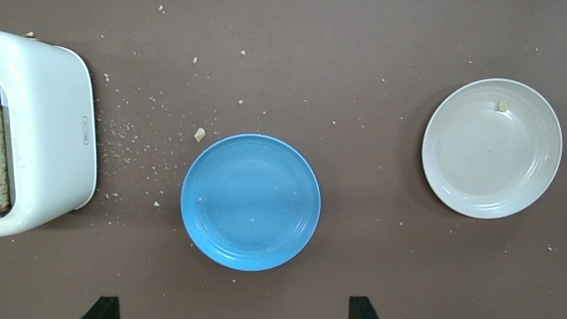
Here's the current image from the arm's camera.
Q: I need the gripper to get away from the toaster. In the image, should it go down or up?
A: Down
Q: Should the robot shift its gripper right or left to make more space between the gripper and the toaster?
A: Right
